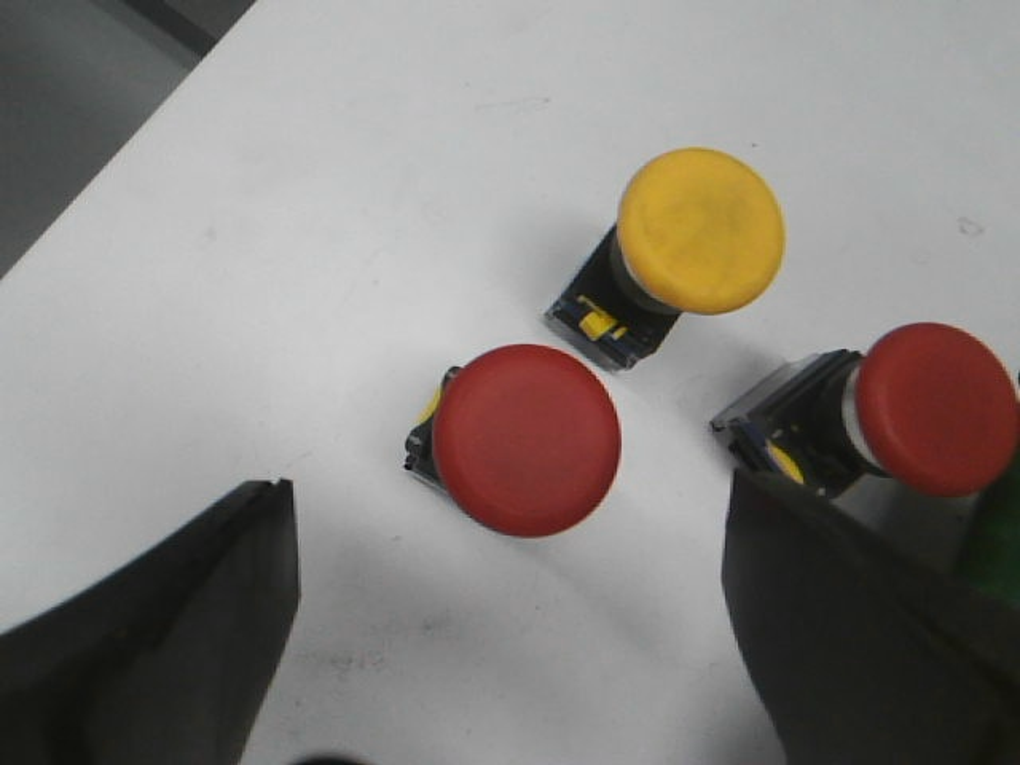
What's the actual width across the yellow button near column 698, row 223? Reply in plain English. Looks like 1.5 inches.
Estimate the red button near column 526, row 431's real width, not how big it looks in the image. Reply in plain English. That'd be about 1.5 inches.
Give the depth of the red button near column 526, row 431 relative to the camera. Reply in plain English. Maybe 6.1 inches.
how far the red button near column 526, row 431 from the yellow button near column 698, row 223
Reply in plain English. Approximately 2.4 inches.
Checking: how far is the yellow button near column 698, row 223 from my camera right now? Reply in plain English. It's about 6.8 inches away.
